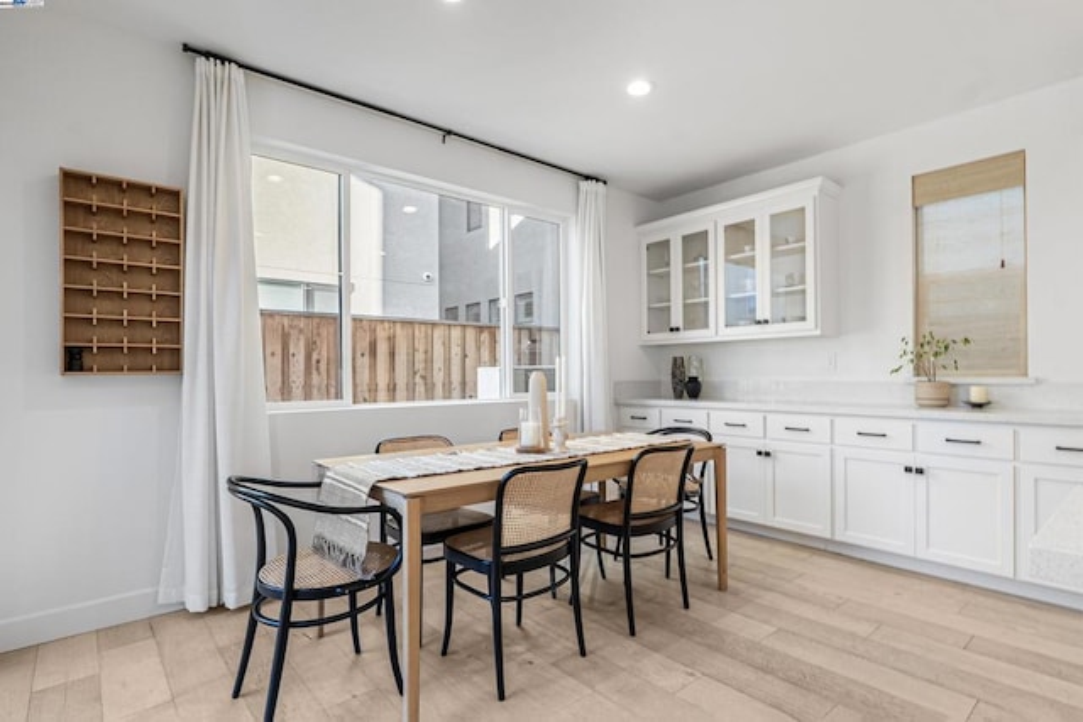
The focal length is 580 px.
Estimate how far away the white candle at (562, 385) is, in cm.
288.1
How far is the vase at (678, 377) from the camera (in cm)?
486.3
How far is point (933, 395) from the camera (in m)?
3.463
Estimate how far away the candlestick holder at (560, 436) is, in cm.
287.7
